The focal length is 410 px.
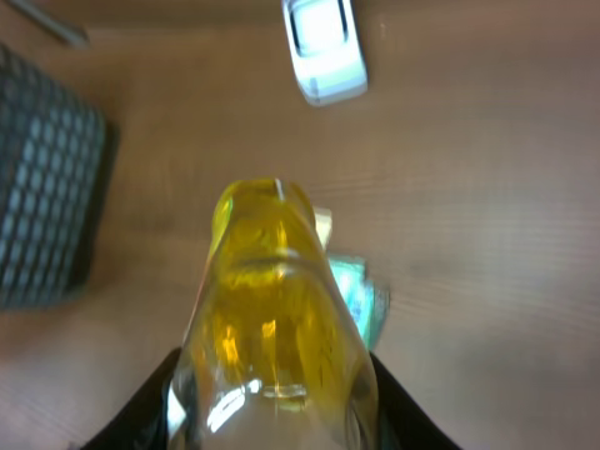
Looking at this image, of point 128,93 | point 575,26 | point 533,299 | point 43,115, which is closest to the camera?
point 533,299

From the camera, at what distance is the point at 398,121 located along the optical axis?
53.3cm

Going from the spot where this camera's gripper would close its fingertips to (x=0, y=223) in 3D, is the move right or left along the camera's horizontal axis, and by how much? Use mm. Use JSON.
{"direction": "left", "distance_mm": 409}

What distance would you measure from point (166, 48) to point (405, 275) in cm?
59.6

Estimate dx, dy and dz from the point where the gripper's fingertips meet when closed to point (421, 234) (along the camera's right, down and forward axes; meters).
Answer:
(0.150, -0.023, 0.397)

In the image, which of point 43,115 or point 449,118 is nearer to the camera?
point 449,118

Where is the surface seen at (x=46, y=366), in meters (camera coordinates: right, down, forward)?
(-0.448, 0.251, 0.697)

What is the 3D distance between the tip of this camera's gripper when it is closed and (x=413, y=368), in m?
0.415

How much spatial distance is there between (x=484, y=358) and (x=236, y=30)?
61.2cm

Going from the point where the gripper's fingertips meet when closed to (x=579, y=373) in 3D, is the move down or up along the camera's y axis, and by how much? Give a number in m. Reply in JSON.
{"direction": "down", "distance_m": 0.112}

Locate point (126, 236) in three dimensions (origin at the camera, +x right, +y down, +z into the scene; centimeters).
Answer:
(-29.7, 2.0, 68.3)

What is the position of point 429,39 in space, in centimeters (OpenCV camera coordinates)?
(17.1, -24.6, 53.9)

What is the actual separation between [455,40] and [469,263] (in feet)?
0.942

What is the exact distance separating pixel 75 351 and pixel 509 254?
26.79 inches

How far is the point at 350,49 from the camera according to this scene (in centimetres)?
51.0

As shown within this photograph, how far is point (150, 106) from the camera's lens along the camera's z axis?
28.61 inches

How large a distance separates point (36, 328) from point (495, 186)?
79.2 cm

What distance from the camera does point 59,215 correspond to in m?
0.628

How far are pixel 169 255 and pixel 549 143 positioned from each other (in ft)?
1.761

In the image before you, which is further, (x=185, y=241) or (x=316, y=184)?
(x=185, y=241)

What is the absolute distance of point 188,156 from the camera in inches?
26.14

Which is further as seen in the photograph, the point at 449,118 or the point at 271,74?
the point at 271,74

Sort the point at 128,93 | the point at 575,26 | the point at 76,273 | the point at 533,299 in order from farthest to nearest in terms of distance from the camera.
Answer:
the point at 128,93 > the point at 76,273 > the point at 575,26 > the point at 533,299

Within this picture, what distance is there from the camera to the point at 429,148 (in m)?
0.510

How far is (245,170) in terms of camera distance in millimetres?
614

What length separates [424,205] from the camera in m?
0.498

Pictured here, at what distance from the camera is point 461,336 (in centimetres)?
45.3
